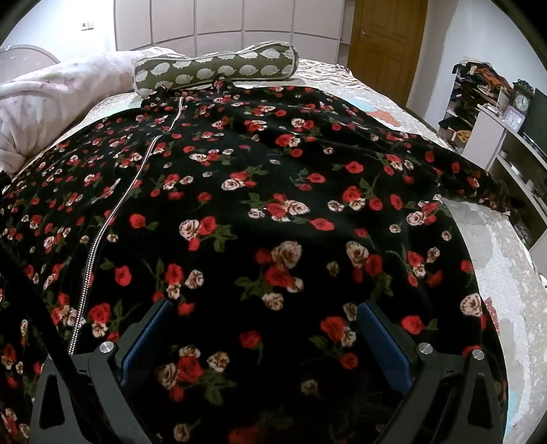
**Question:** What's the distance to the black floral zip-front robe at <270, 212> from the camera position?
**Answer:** The camera is 14.0 centimeters from the black floral zip-front robe at <270, 212>.

